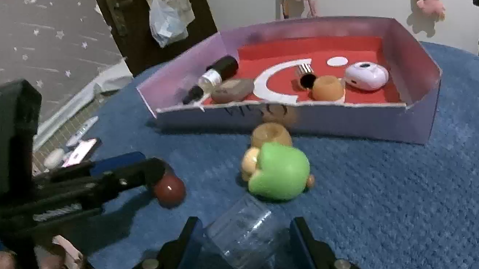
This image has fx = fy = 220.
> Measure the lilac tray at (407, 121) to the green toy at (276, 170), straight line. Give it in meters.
0.113
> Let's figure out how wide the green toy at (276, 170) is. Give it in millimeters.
43
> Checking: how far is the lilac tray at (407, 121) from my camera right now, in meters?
0.137
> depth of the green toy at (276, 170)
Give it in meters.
0.140
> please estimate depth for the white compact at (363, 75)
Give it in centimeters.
20.4
